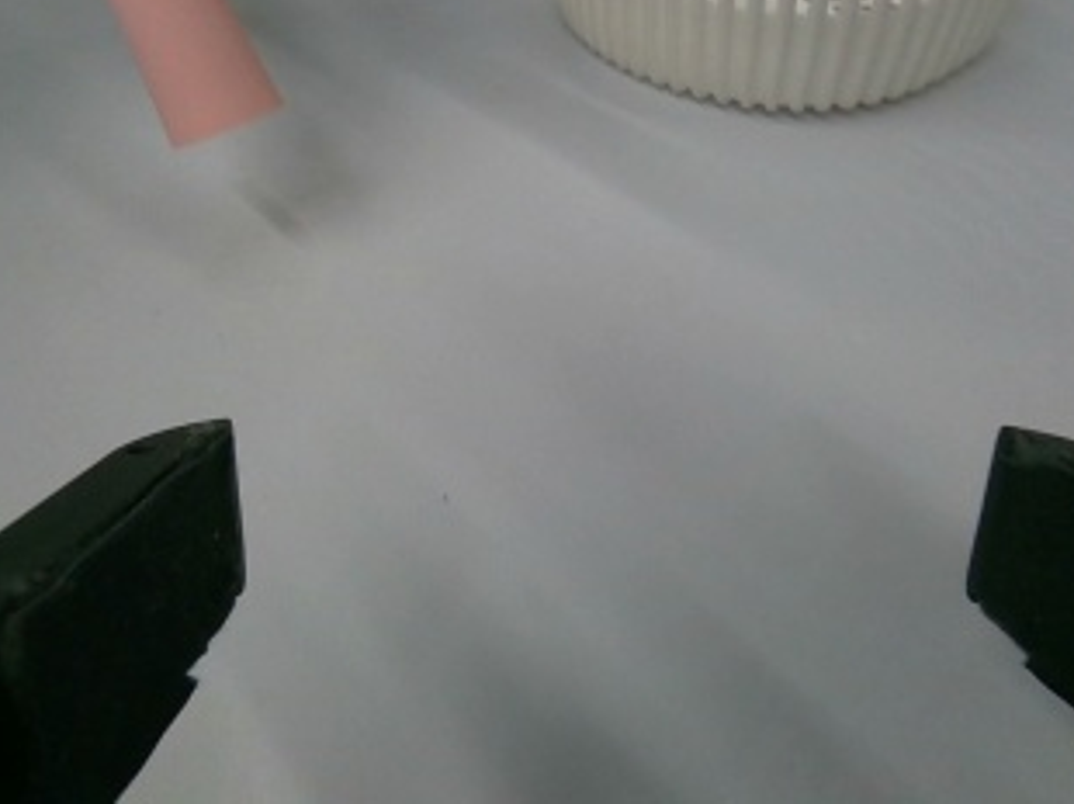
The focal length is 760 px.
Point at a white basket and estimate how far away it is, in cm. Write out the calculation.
Pixel: (760, 39)
Endpoints: (587, 41), (985, 41)
Size in pixels = 985 - 587 = 398 px
True size ≈ 11.5 cm
Depth = focal length · true size / size in pixels = 760 · 11.5 / 398 = 22.0 cm
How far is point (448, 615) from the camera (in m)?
0.141
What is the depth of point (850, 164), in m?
0.204
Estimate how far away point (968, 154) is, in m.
0.202
